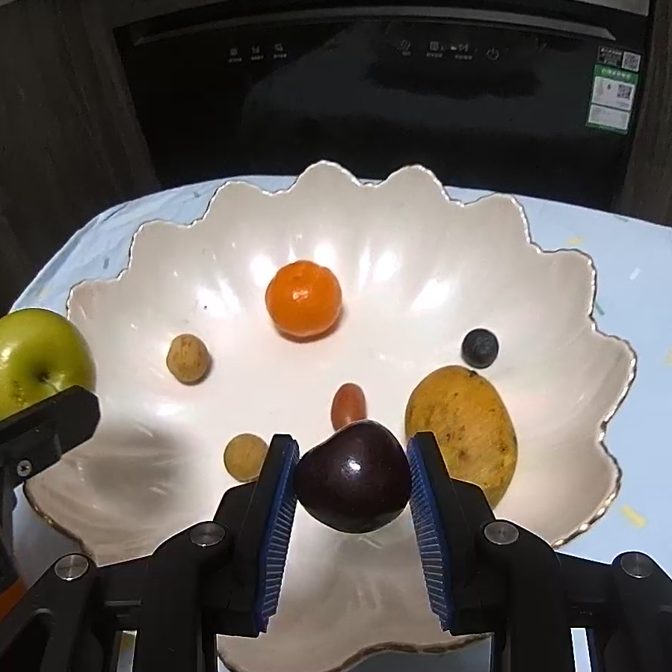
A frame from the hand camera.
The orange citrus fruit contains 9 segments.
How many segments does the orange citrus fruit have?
It has 9 segments.
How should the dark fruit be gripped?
Gently, to avoid bruising it
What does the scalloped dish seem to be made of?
Glazed ceramic or porcelain
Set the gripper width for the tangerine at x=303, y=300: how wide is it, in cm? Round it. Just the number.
4
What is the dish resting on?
It rests on a light blue surface with small coloured marks.
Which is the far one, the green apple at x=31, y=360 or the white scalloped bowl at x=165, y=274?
white scalloped bowl
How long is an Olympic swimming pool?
An Olympic swimming pool is 50 metres long.
